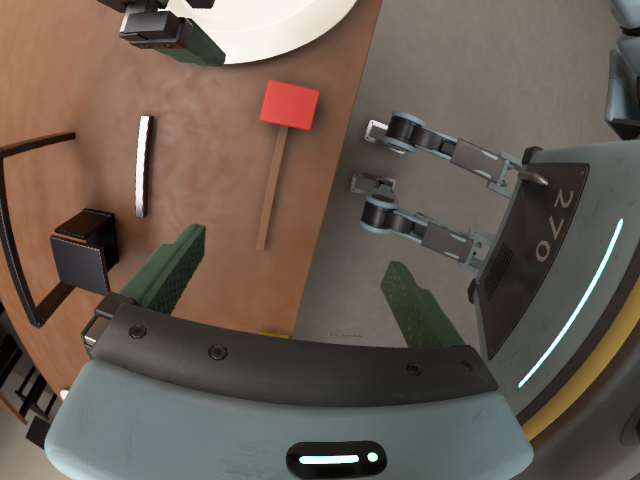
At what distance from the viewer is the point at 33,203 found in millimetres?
247

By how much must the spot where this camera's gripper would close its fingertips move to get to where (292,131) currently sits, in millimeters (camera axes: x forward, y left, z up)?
(128, 19, 134)

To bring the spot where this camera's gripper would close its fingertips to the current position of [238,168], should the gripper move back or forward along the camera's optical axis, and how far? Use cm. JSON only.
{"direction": "forward", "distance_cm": 13.8}

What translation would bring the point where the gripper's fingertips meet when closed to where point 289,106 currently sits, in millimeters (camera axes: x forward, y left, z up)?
(91, 18, 147)

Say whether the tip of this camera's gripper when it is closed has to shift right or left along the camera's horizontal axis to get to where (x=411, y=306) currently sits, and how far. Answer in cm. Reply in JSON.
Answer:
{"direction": "right", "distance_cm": 5.8}

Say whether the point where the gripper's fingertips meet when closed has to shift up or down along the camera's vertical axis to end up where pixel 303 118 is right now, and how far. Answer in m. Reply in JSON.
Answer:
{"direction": "up", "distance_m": 0.136}

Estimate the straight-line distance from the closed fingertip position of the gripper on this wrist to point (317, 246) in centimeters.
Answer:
106.6

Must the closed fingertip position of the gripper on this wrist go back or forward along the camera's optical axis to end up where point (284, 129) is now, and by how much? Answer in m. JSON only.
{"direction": "forward", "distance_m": 0.117}

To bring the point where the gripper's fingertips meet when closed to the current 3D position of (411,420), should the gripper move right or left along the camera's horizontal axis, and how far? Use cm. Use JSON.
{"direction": "right", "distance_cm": 3.3}

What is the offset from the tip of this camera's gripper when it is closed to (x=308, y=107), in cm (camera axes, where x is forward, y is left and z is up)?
(9.4, -0.1, 14.7)

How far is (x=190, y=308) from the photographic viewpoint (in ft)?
1.20

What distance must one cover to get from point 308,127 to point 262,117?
4.9 cm

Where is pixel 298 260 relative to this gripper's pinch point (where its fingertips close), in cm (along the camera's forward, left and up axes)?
(20.1, 1.6, -1.7)

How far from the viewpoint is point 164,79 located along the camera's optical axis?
0.750ft

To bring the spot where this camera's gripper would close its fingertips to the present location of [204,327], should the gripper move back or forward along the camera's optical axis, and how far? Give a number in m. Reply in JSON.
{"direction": "back", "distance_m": 0.093}

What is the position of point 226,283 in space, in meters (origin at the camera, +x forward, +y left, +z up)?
(0.355, 0.133, -0.062)

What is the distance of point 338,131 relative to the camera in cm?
28.6

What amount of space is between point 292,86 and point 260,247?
195 millimetres

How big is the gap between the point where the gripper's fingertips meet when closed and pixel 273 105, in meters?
0.18
